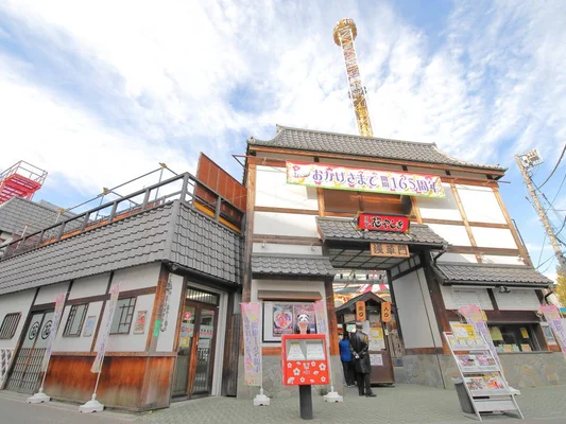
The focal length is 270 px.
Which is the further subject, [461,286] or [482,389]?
[461,286]

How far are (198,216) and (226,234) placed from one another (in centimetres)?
140

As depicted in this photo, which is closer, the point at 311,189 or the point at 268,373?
the point at 268,373

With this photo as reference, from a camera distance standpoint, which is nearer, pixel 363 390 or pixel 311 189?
pixel 363 390

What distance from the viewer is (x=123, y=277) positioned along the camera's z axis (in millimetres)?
7229

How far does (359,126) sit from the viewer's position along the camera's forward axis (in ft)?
106

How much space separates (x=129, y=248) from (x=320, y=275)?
5421 mm

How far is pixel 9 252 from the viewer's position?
12.9 metres

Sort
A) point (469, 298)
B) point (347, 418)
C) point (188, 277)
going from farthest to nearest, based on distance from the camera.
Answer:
1. point (469, 298)
2. point (188, 277)
3. point (347, 418)

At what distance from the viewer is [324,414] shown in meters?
5.33

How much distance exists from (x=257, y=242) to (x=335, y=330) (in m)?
3.58

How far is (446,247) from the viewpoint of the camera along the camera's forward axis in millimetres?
9277

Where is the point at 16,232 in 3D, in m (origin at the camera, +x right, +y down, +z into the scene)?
(-14.85, 1.15, 14.55)

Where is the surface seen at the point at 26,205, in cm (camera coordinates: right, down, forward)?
(-1619, -43, 1648)

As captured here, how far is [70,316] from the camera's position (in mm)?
7772

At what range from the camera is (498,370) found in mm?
5495

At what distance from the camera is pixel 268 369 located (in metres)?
7.33

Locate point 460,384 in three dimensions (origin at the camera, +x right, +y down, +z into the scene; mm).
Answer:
(3431, 3350, 5439)

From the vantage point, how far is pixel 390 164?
11893 millimetres

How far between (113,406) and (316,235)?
7039mm

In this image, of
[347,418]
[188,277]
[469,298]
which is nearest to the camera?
[347,418]

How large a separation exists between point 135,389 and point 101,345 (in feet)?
4.47

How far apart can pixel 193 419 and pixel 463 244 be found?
1064cm
